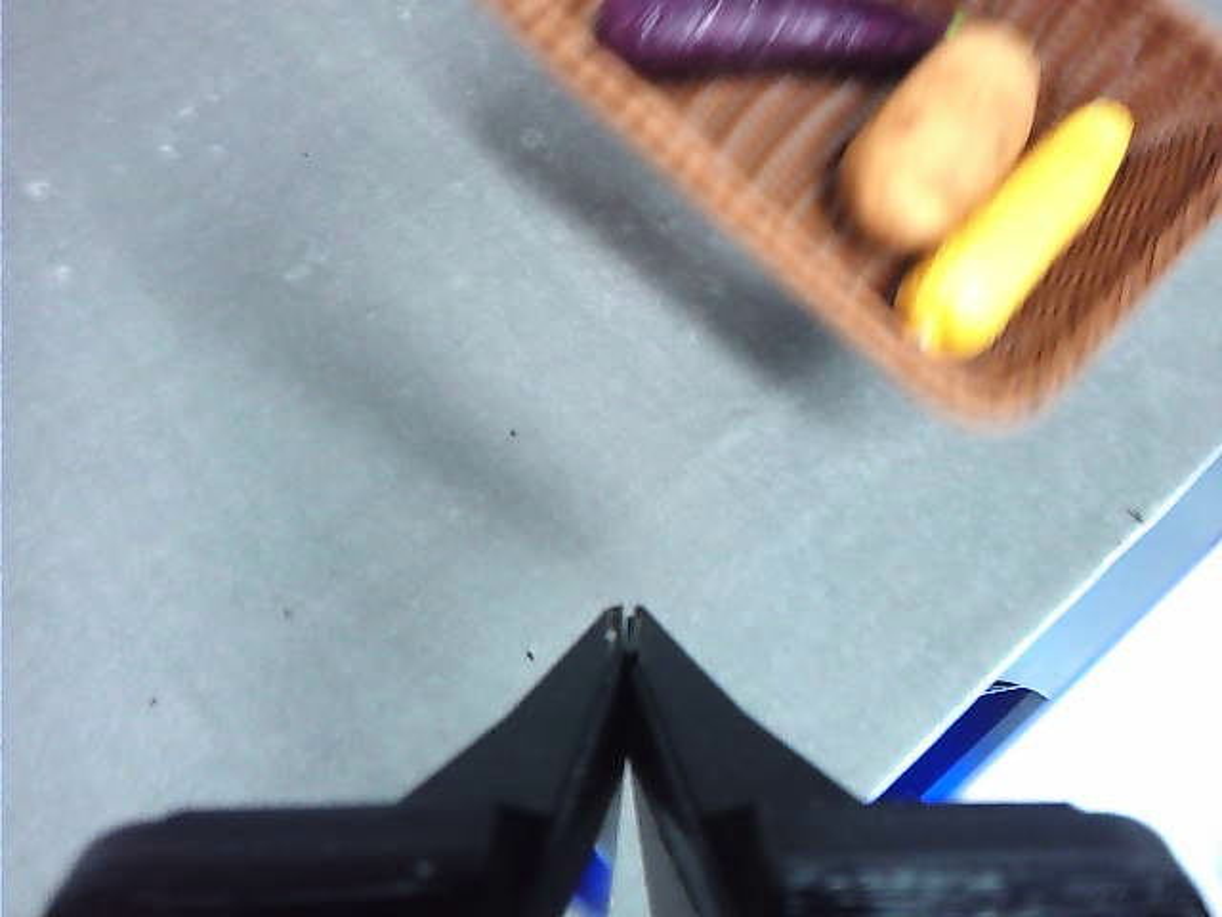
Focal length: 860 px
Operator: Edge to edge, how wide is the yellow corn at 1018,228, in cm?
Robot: around 3.7 centimeters
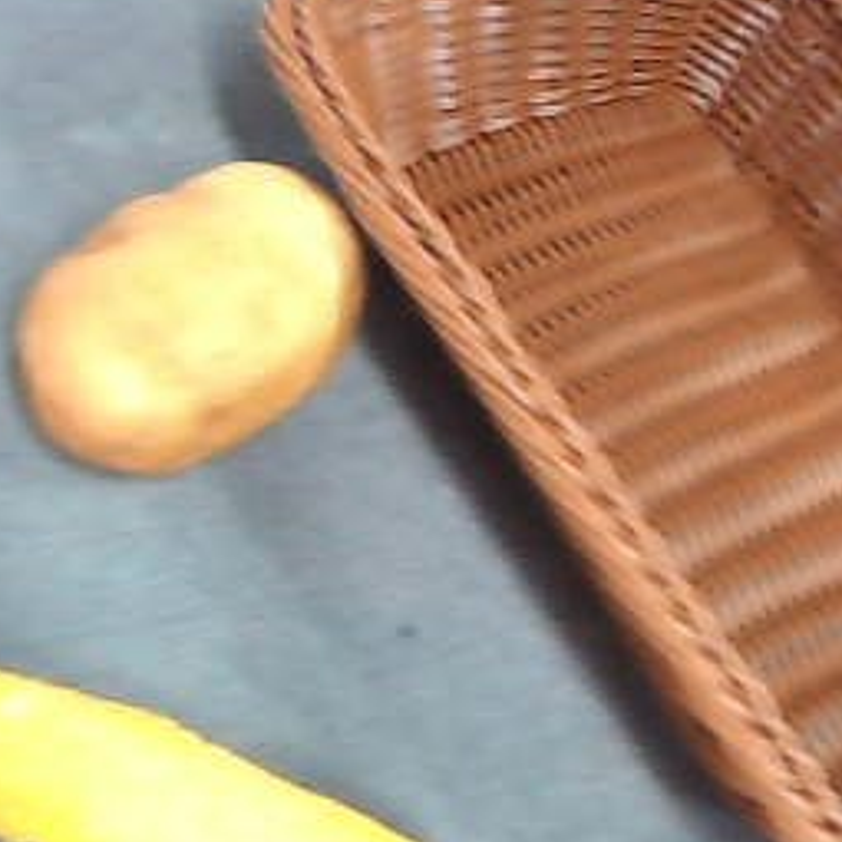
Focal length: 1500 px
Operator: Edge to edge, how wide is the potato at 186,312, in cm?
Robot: around 6.2 centimeters
